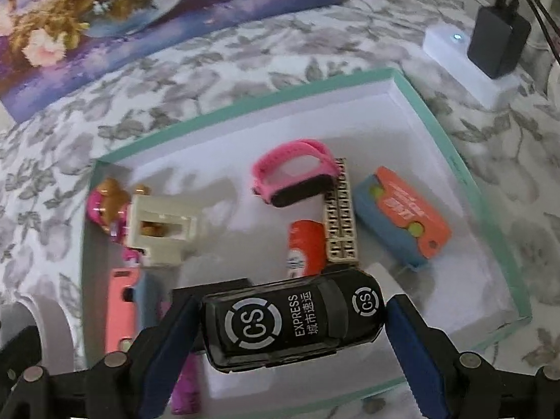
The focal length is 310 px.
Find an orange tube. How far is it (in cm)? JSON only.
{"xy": [304, 247], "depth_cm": 18.8}
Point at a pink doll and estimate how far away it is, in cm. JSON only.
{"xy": [107, 204], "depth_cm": 21.6}
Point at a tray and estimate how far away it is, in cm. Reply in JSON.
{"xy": [440, 141], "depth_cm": 21.5}
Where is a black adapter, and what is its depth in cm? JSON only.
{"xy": [498, 41], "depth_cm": 19.6}
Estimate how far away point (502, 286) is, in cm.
17.1
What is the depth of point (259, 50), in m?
0.33
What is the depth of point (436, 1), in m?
0.36
